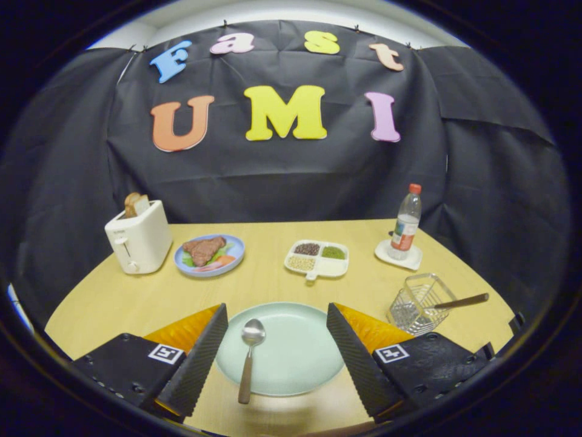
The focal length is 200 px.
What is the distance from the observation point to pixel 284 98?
0.705m

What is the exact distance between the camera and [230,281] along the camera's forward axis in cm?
40.7

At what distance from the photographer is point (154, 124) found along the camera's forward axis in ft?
2.059

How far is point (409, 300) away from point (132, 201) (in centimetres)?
63.8

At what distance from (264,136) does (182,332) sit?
827 millimetres

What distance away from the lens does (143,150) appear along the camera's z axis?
65.3cm

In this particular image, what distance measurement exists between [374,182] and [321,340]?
0.827 metres

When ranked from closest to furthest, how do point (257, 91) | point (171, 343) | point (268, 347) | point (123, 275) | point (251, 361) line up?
point (171, 343) → point (251, 361) → point (268, 347) → point (123, 275) → point (257, 91)

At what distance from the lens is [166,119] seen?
2.089 ft

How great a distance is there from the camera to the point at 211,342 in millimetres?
87

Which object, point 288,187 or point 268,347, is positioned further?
point 288,187

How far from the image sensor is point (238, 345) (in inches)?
8.96

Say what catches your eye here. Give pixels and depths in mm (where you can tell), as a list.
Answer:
- wire holder (418,303)
- table (265,285): 400 mm
- plate (302,352): 225 mm

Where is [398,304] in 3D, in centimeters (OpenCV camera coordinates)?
(18.4, 16.4, 26.1)

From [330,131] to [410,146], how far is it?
0.432 metres

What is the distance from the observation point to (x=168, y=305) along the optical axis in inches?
11.68

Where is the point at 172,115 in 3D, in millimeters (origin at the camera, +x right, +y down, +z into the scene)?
(-528, -541, 637)

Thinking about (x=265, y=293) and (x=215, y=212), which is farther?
(x=215, y=212)
